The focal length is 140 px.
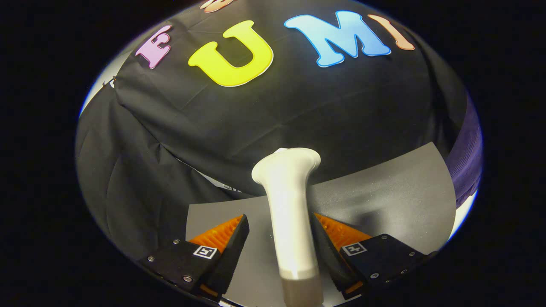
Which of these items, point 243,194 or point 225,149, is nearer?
point 225,149

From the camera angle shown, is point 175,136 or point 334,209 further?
point 175,136

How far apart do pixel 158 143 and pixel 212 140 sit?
0.320 metres

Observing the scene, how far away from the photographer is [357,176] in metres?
0.163

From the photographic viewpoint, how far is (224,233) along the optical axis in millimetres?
106

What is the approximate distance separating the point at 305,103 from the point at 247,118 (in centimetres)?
26.5

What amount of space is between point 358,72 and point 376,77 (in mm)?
90

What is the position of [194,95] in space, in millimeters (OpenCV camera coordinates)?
(-347, -308, 454)

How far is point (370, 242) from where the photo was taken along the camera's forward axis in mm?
66

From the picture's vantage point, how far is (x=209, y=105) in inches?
19.94

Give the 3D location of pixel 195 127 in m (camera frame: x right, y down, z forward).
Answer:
(-0.377, -0.169, 0.552)

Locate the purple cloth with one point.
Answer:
[467,166]

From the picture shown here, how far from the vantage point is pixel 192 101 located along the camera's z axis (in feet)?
1.541

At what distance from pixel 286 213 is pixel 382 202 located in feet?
0.381

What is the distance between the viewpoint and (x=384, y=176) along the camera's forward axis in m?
0.137

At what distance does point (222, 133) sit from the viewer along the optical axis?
2.000ft

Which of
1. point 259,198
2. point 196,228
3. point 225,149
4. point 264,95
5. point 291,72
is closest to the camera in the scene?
point 259,198

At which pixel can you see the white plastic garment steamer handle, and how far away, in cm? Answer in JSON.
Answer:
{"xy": [288, 204], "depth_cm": 15.0}

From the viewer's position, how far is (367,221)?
4.78 inches
